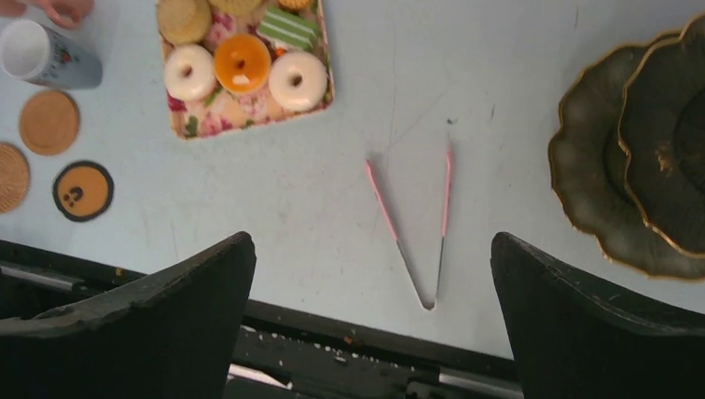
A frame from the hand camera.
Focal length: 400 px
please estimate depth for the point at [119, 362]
It's 7.4 cm away.
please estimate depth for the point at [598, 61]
It's 39.1 cm away.
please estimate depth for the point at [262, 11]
It's 50.1 cm away.
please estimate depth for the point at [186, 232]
It's 52.0 cm away.
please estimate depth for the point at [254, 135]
It's 50.6 cm away.
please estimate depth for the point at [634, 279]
It's 41.2 cm away.
